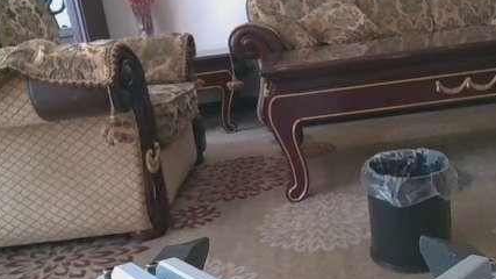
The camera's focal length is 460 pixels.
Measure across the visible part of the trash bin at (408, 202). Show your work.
Real span ~ 33.6 cm
Edges: (408, 150), (408, 271)
Span in pixels = 271 - 150 = 121 px
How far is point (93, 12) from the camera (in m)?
3.348
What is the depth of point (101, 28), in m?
3.454
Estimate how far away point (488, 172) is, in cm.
178.8
